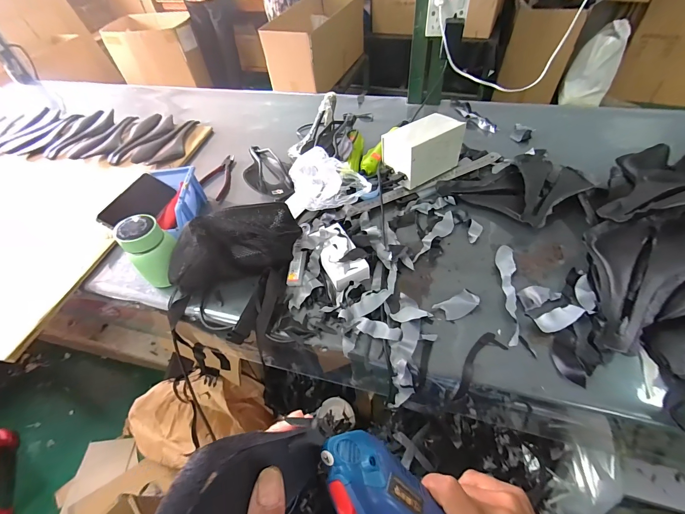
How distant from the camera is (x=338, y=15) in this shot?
2095mm

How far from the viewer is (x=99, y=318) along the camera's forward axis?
1.31 m

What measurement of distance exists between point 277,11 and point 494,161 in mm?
2300

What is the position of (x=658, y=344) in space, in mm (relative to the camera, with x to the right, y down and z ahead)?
(434, 121, 427)

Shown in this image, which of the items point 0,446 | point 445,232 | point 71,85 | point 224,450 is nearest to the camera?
point 224,450

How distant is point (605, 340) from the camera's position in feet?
1.45

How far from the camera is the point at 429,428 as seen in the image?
0.54 m

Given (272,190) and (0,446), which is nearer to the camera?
(272,190)

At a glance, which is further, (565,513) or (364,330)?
(565,513)

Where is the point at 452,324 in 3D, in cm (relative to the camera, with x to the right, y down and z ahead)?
(17.2, 10.5, 48.4)

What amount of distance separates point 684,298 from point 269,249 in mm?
599

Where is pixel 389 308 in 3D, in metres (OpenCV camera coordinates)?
(0.077, 0.085, 0.506)

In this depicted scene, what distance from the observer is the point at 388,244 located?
574 millimetres

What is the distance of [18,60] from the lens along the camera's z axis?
131.5cm

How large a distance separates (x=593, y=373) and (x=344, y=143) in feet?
2.01

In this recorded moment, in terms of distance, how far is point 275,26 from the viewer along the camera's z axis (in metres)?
2.18

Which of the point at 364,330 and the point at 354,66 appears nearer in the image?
the point at 364,330

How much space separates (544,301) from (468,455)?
2.254ft

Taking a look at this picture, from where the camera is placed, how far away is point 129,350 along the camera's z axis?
49.56 inches

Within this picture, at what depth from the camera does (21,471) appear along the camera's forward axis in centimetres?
118.8

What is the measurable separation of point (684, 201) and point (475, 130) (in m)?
0.47

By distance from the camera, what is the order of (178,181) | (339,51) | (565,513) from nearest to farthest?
1. (178,181)
2. (565,513)
3. (339,51)

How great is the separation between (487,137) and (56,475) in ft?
6.44
